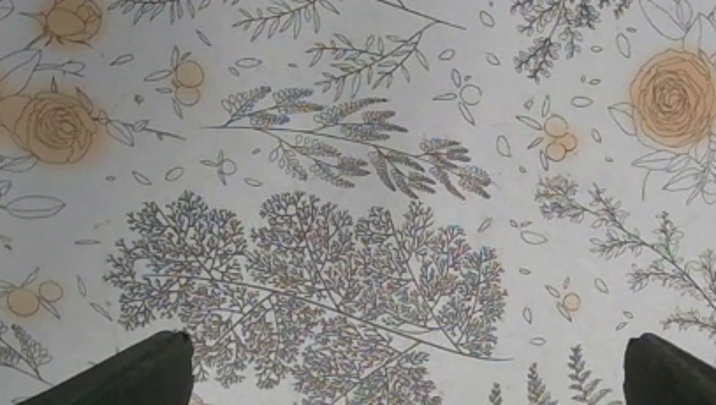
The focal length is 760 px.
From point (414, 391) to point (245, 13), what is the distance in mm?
161

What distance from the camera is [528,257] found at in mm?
303

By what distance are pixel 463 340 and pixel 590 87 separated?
11.4cm

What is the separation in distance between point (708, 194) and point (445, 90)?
119 mm

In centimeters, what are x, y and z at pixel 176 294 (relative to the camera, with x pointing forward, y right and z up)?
(29.6, -6.9, -3.6)

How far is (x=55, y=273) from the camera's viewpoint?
293 millimetres

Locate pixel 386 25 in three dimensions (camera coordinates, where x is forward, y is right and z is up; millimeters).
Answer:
(292, 11, 67)

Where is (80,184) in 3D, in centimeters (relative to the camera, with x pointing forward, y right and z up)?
(29.1, -10.2, 0.6)

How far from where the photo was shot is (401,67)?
0.962 feet

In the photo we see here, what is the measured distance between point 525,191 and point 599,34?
0.068 meters

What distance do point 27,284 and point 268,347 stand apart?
9.3 centimetres

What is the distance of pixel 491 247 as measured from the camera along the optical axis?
301 mm

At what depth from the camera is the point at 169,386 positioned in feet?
0.454

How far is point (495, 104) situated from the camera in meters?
0.296

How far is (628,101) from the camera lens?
0.983 ft

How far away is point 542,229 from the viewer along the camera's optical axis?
302 millimetres

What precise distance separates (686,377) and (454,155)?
0.627 ft

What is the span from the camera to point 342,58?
0.292m
